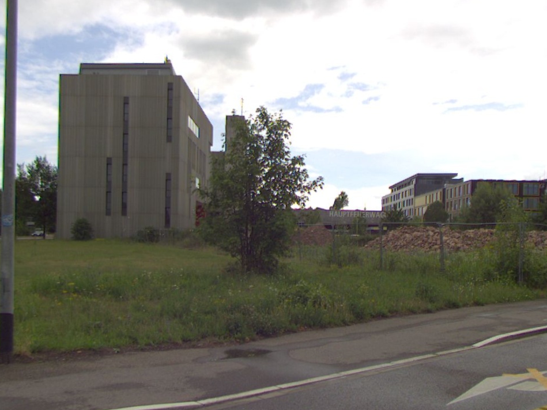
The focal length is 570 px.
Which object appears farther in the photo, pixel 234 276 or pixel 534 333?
pixel 234 276

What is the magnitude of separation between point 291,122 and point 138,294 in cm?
890

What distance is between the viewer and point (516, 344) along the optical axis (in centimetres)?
852

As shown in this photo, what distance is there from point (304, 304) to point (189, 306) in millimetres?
2216

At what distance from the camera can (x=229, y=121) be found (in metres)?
18.8

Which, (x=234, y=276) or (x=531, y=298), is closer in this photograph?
(x=531, y=298)

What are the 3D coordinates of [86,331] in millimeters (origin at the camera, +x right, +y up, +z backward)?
(-2558, -1659, -7670)

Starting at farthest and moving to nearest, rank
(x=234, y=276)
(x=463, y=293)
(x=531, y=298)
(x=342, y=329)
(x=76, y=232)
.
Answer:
(x=76, y=232) > (x=234, y=276) > (x=531, y=298) > (x=463, y=293) > (x=342, y=329)

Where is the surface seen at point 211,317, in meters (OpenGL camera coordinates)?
(-1.00, -1.74, -9.10)

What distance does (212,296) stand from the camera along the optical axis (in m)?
11.2

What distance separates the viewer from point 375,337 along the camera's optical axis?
8801 millimetres

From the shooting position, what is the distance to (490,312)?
11563 mm

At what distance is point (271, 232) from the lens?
1723cm

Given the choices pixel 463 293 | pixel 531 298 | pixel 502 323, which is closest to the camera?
pixel 502 323

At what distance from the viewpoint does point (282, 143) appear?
17864 mm

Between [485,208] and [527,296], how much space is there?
200 feet

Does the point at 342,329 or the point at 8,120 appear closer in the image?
the point at 8,120

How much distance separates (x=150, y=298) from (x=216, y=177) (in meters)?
6.44

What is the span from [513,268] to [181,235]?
2209 inches

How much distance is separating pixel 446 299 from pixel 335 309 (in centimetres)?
362

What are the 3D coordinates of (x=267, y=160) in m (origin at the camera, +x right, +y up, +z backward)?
(-0.18, 1.33, -18.13)

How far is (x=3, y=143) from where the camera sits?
625 cm

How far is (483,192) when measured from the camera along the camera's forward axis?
241ft
